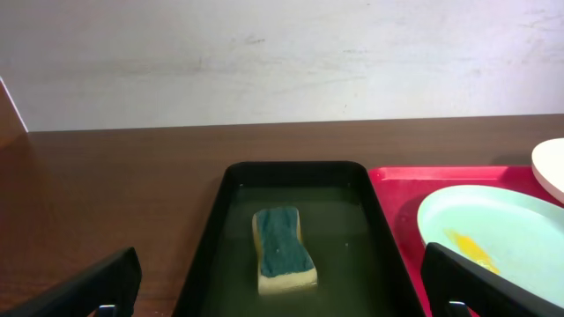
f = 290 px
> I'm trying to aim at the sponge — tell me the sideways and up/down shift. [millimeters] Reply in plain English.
5 millimetres to the right and 130 millimetres down to line up with the sponge.
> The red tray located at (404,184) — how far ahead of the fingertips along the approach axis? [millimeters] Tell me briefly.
284 millimetres ahead.
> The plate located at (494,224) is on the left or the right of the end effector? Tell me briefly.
Right!
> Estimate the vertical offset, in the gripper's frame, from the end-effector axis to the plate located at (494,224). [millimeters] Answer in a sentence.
The up/down move of the end effector in its own frame that lines it up with the plate located at (494,224) is 144 millimetres down.
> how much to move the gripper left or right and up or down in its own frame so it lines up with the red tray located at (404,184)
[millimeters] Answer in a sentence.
The alignment correction needed for the red tray located at (404,184) in the tool frame is 176 millimetres to the right and 142 millimetres down.
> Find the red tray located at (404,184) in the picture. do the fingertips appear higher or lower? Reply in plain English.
In the picture, the fingertips appear lower than the red tray located at (404,184).
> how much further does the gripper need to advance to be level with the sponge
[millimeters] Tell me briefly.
Around 118 millimetres forward.
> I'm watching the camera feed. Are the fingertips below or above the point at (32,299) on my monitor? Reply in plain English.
The fingertips appear above the point at (32,299) in the image.
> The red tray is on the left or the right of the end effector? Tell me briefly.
Going by the photo, right.
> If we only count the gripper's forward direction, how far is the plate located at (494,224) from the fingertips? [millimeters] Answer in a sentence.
That'd be 196 millimetres.
